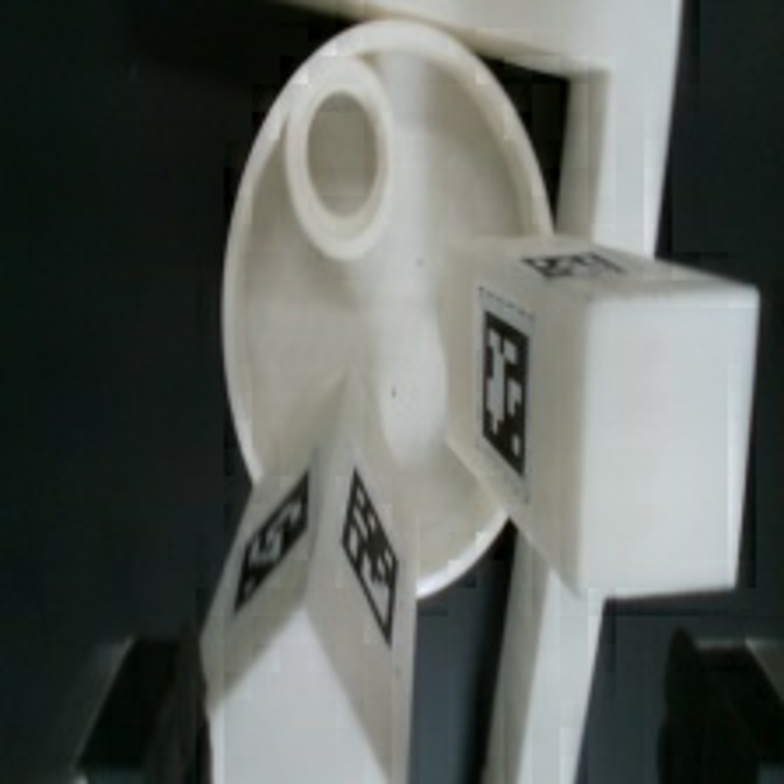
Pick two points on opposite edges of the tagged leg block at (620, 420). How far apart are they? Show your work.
Physical span ≈ 7.4 cm
Endpoints: (451, 407), (747, 431)
Apparent span = √((747 − 451)² + (431 − 407)²) = 297 px
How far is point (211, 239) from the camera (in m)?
0.183
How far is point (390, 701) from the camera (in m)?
0.118
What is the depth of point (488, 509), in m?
0.178
